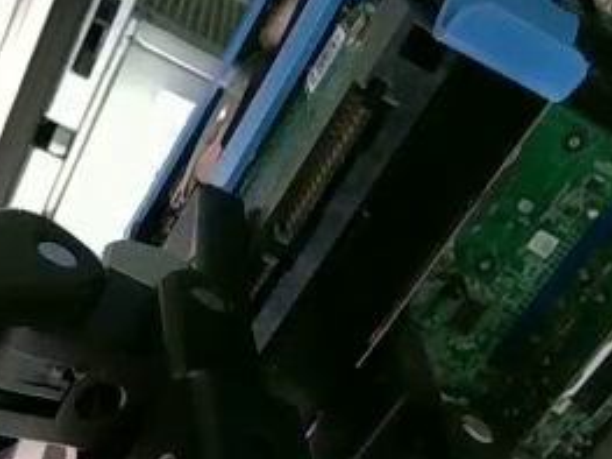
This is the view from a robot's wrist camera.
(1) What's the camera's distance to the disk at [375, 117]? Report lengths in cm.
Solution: approx. 12.9 centimetres
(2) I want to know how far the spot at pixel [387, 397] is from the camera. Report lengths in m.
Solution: approx. 0.129 metres
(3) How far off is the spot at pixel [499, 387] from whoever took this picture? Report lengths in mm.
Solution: approx. 489 millimetres
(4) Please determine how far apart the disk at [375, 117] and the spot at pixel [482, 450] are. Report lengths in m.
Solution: approx. 0.046 metres
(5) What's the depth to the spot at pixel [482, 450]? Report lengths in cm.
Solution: approx. 11.6 centimetres
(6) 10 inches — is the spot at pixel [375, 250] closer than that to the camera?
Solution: yes
